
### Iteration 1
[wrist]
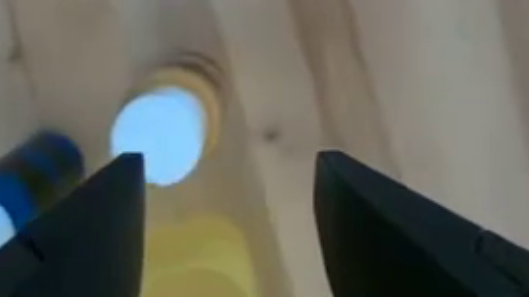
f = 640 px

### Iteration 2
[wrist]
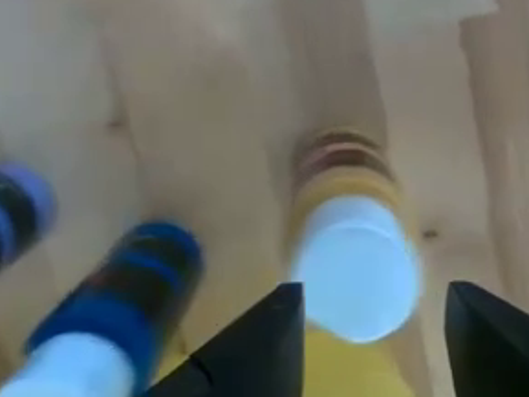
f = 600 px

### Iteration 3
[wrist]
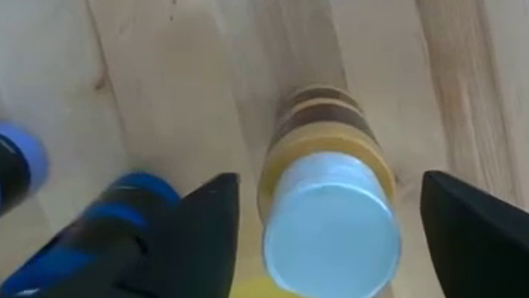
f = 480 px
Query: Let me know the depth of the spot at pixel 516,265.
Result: ~73 mm.
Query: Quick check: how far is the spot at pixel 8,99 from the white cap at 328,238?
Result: ~160 mm.
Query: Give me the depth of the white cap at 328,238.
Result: ~90 mm.
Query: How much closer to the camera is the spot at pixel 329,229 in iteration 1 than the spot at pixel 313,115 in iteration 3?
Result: 24 mm.
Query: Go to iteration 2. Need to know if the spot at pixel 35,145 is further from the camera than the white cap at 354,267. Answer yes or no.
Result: Yes.
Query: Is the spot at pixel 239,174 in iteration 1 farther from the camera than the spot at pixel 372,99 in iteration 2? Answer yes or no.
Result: Yes.
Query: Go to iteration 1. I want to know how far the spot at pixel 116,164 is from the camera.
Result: ~100 mm.
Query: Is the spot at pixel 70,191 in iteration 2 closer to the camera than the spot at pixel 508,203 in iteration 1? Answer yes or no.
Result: Yes.
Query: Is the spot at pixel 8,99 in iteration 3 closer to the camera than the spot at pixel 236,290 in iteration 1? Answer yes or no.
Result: Yes.
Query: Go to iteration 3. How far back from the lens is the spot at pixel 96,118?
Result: ~196 mm.
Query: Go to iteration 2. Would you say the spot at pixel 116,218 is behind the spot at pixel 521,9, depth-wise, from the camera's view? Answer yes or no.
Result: Yes.
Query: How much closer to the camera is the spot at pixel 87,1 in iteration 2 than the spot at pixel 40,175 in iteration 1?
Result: 35 mm.
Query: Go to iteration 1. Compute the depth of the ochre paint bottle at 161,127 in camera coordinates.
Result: ~184 mm.
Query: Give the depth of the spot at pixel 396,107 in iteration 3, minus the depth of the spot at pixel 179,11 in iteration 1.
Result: -89 mm.
